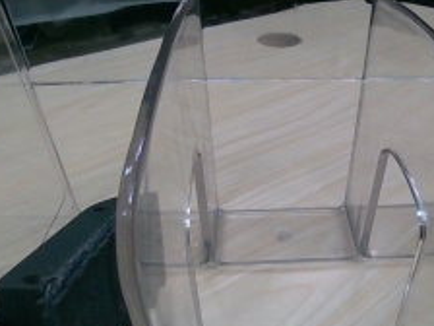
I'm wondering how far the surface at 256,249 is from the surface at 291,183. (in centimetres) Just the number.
6.1
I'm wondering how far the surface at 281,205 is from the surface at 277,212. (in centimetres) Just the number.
0.7
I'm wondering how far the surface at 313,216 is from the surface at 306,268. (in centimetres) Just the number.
4.0
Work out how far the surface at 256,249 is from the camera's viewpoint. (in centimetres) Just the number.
23.2
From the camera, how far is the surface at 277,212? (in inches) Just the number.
10.0
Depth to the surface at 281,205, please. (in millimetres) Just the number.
259
